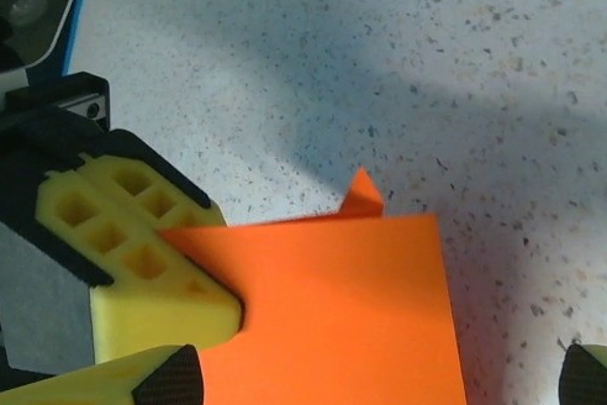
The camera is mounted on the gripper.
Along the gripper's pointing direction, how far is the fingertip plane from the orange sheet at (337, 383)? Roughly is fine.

0.03 m

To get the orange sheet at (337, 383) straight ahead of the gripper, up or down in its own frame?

down

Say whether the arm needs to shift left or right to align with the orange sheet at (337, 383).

left

